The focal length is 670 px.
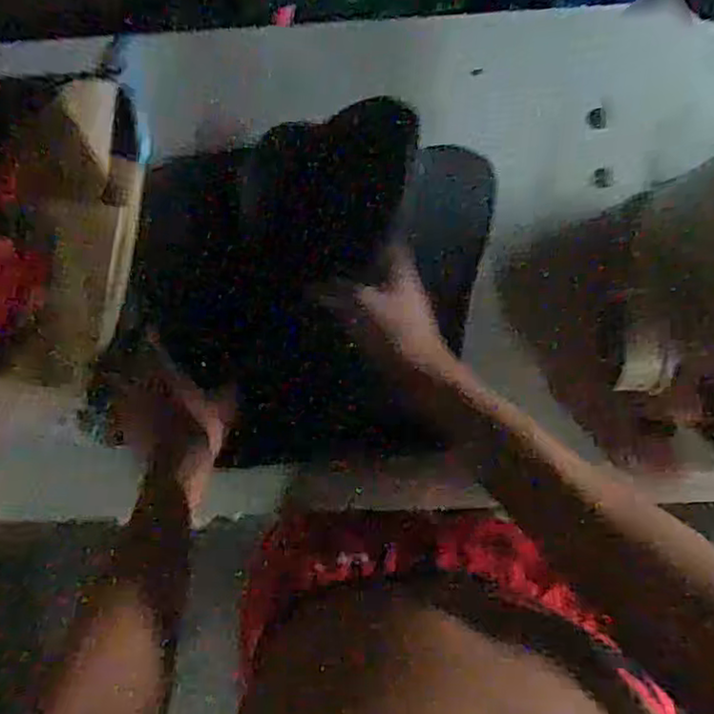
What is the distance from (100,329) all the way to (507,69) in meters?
0.512

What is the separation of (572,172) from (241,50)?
1.272 feet

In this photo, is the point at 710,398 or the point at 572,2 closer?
the point at 710,398

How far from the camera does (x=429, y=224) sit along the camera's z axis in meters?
0.647

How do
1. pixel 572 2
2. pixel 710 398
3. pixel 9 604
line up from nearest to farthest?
pixel 9 604
pixel 710 398
pixel 572 2

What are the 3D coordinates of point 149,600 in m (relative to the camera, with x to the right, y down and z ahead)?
(-0.150, 0.175, 0.482)

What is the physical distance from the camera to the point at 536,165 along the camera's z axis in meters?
0.761

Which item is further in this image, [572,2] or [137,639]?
[572,2]

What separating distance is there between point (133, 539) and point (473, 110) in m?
0.573

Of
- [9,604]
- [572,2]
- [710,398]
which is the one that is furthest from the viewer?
[572,2]

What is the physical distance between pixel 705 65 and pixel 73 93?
2.013 feet

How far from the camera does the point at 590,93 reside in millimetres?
718

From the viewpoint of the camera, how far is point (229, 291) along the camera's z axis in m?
0.635

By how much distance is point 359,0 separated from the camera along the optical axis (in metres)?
0.718

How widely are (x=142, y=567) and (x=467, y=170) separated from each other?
1.506 feet

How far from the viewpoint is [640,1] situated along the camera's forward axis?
2.171ft

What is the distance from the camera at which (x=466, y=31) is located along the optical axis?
2.387 ft

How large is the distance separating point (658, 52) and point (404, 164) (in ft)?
0.938

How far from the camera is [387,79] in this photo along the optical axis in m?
0.749

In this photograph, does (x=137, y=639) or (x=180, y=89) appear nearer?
(x=137, y=639)

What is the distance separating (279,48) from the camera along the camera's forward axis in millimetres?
722

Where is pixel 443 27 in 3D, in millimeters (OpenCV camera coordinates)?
(94, -362, 730)

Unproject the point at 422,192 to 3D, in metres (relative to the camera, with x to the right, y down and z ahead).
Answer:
(0.063, -0.159, 0.646)
